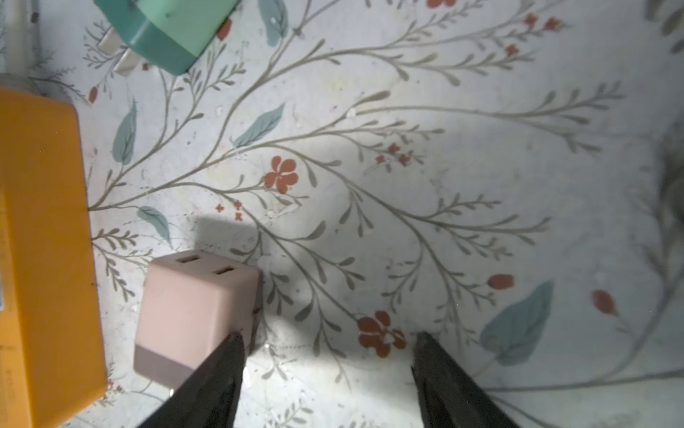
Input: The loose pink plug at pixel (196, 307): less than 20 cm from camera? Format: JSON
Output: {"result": true}
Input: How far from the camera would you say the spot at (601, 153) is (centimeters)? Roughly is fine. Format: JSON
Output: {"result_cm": 8}
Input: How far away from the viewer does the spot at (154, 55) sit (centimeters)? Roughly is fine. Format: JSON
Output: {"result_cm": 10}
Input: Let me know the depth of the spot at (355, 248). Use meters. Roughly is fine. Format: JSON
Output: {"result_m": 0.10}
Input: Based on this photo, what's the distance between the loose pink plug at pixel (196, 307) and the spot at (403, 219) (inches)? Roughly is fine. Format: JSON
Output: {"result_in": 3}
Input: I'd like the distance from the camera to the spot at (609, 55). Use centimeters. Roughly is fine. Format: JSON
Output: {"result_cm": 8}
